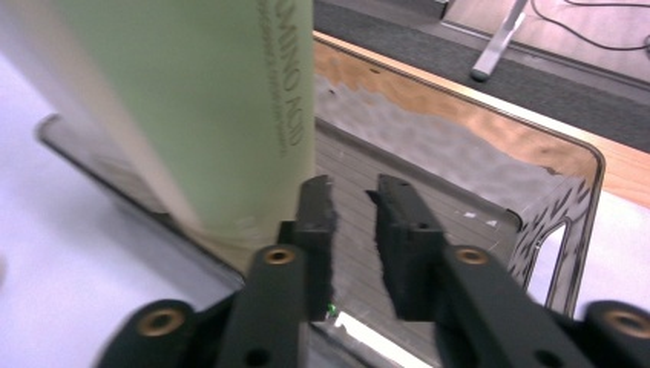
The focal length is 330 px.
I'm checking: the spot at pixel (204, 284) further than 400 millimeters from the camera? no
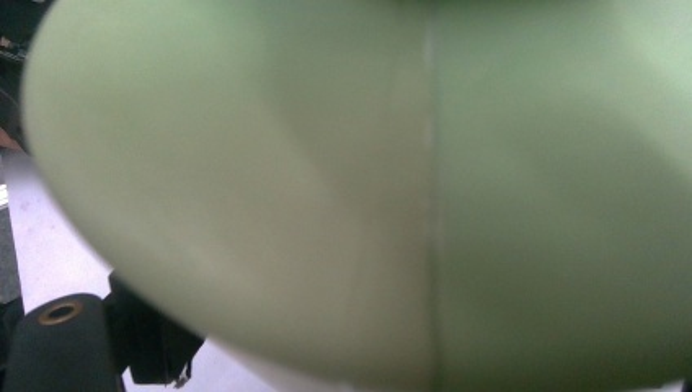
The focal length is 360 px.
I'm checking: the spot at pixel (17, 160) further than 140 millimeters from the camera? yes
